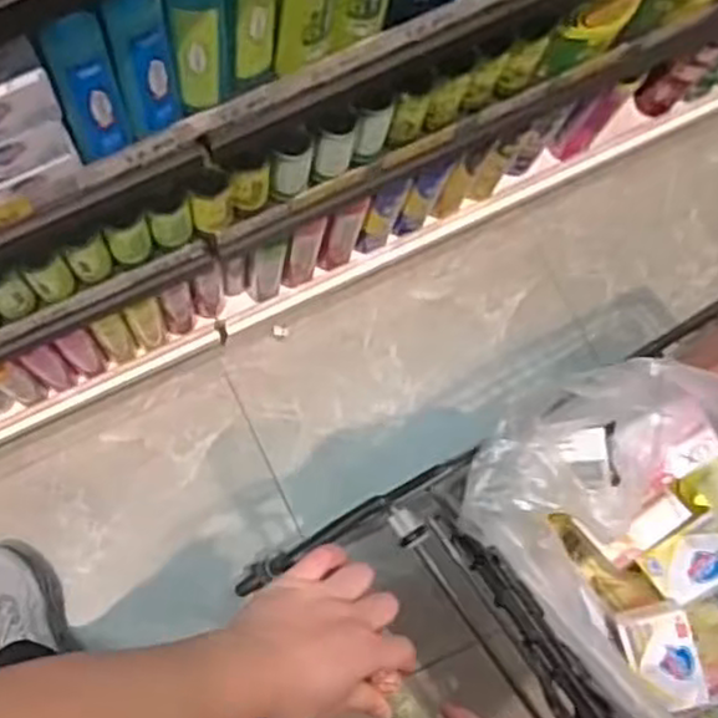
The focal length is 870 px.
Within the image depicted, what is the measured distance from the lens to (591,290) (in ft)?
5.700

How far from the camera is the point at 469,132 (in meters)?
1.207

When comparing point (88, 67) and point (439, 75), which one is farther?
point (439, 75)

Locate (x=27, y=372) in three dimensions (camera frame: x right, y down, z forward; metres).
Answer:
(-0.478, 0.020, 1.223)

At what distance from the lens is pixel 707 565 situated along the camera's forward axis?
2.866 ft

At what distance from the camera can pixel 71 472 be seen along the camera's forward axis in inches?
58.20

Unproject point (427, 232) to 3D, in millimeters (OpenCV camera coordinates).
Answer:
(111, -210, 1577)

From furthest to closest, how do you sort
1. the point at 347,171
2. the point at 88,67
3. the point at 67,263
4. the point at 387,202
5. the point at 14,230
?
1. the point at 387,202
2. the point at 347,171
3. the point at 67,263
4. the point at 14,230
5. the point at 88,67

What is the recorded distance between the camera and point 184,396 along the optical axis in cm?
154.3

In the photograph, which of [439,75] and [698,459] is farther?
[439,75]

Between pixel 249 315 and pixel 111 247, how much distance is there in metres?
0.497

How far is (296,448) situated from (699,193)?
910mm

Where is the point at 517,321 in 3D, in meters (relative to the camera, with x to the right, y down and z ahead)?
(0.283, -0.060, 1.678)

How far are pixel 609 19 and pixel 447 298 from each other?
62.6cm

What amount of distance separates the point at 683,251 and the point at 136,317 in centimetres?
109.8

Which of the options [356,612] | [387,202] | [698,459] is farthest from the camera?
[387,202]

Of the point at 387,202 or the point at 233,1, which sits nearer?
the point at 233,1

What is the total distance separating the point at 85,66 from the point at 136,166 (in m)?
0.139

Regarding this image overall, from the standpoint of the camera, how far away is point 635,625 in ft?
2.778

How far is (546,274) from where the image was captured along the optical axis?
1.704m

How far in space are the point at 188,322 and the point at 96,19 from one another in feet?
2.575

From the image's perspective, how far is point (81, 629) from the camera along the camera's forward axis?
1.420 m

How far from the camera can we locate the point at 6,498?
145.8 centimetres
